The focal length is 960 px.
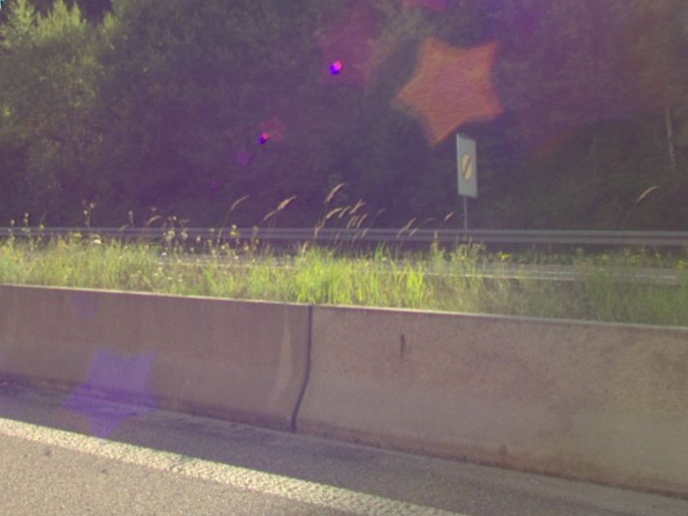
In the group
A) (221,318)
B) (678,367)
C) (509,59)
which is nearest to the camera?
(678,367)

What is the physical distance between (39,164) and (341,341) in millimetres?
34230

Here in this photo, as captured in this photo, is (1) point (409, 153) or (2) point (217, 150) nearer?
(1) point (409, 153)

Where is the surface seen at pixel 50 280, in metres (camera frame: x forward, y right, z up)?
(8.56, -2.69, -0.21)

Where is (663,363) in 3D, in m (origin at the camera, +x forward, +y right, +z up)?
(5.56, 1.66, -0.53)

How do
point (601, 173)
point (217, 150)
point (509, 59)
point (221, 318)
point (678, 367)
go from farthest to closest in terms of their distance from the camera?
point (217, 150), point (601, 173), point (509, 59), point (221, 318), point (678, 367)

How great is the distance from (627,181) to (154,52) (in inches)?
633

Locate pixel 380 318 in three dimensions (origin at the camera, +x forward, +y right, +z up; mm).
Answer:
(6478, 220, -383)

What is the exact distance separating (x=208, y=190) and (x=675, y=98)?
17.2 m

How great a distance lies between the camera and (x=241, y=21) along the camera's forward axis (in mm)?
32996

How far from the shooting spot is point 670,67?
82.7 feet

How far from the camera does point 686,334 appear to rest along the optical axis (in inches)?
218

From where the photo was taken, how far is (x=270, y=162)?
31977 millimetres

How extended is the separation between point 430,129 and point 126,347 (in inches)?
1085

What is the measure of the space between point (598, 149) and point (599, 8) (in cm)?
391

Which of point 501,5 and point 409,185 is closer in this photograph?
point 501,5

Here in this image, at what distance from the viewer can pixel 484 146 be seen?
96.5 ft

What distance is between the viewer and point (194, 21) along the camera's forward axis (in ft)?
106

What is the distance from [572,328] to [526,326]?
0.87 feet

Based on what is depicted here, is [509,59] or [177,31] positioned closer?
[509,59]

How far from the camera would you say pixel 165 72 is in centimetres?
3196

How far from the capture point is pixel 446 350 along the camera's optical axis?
6216 mm

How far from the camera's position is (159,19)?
110 feet
